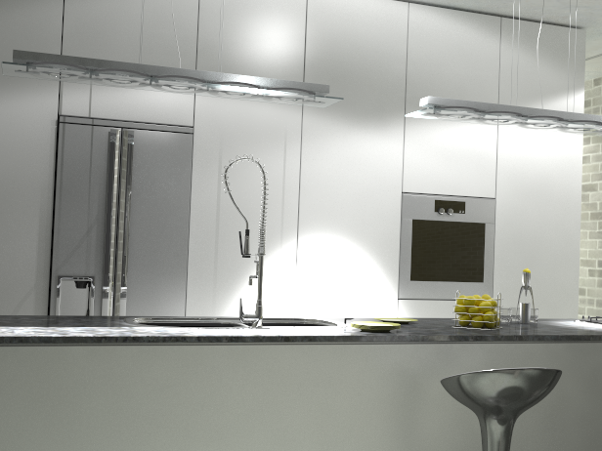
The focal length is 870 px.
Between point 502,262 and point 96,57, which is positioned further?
point 502,262

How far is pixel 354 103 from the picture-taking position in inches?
219

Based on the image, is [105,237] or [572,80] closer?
[105,237]

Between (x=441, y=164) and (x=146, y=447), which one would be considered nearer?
(x=146, y=447)

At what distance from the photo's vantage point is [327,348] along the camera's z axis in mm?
3483

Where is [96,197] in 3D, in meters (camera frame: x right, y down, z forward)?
(-1.16, -0.16, 5.05)

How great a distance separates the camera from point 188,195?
521cm

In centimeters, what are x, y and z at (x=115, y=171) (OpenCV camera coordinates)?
(-105, -31, 507)

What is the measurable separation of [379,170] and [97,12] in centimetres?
195

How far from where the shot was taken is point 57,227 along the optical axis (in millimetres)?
4991

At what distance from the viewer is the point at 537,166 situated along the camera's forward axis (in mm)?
5949

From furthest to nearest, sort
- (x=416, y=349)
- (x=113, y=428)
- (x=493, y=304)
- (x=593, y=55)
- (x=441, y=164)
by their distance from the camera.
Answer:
(x=593, y=55), (x=441, y=164), (x=493, y=304), (x=416, y=349), (x=113, y=428)

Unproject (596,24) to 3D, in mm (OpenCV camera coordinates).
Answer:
(2101, -1431, 6004)

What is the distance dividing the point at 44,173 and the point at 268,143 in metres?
1.31

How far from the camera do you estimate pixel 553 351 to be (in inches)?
149

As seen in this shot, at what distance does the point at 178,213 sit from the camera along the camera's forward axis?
17.0 feet

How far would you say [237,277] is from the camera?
532 centimetres

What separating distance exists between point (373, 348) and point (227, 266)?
1.93 metres

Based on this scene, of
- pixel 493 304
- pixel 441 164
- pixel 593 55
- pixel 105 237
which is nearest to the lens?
pixel 493 304

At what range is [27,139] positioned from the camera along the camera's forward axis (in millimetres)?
4991

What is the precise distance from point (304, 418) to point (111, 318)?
1.06 metres

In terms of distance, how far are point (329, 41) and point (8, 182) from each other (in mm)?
2098

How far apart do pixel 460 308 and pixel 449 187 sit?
6.13 ft
